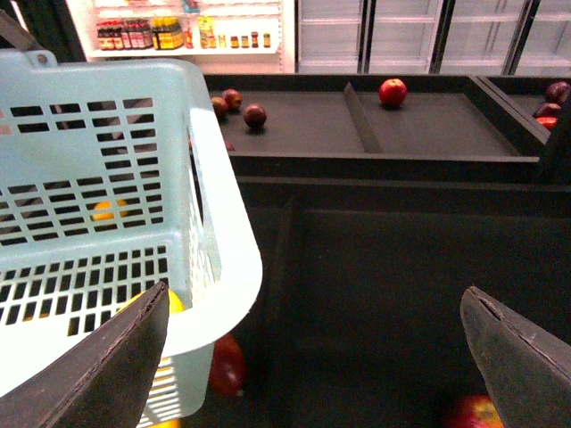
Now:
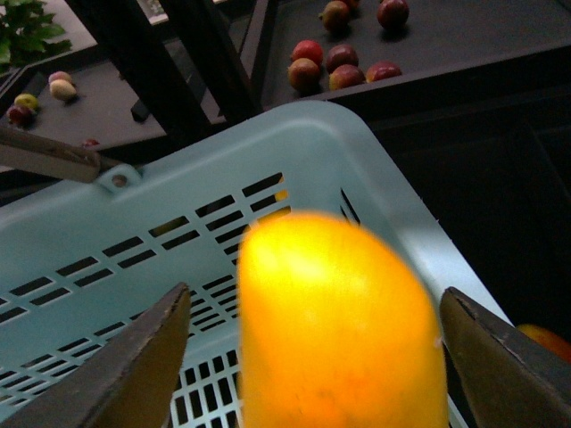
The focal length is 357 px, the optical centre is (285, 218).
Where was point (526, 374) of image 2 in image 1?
on the gripper
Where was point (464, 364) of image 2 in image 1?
on the gripper
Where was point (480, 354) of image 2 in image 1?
on the gripper
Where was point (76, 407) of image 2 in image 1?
on the gripper
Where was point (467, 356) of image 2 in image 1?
on the gripper
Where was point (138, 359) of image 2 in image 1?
on the gripper
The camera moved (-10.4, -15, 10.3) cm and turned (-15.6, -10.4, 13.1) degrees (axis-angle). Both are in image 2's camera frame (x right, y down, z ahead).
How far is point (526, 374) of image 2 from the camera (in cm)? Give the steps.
In image 1: it moves with the camera, so can't triangulate
Estimated depth ≈ 6.9 cm
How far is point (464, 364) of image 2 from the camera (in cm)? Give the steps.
In image 1: it moves with the camera, so can't triangulate
Estimated depth ≈ 8.9 cm
